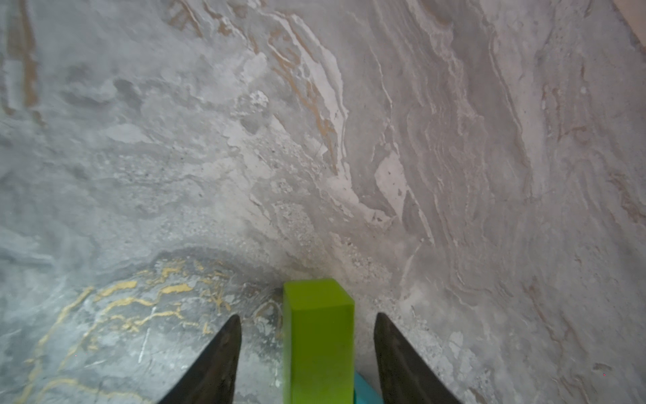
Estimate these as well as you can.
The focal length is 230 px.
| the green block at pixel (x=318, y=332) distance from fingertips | 4 mm |
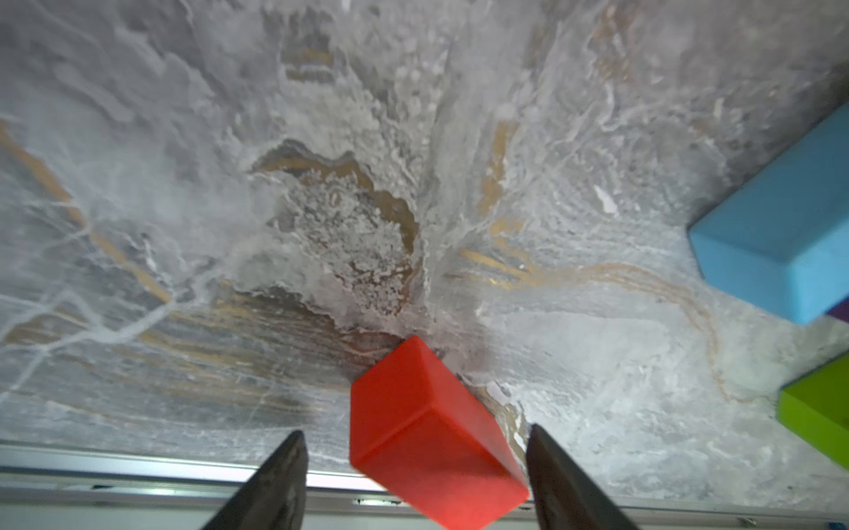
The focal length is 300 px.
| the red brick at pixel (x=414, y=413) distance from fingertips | 27 mm |
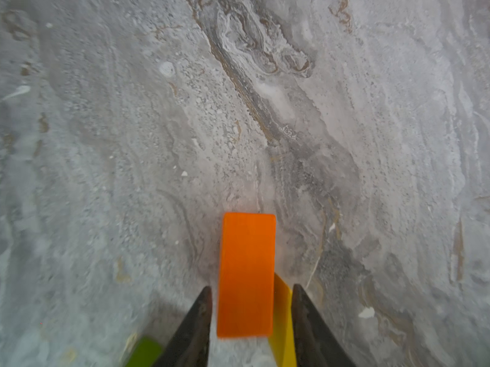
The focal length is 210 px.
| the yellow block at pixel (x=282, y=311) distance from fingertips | 23 mm |
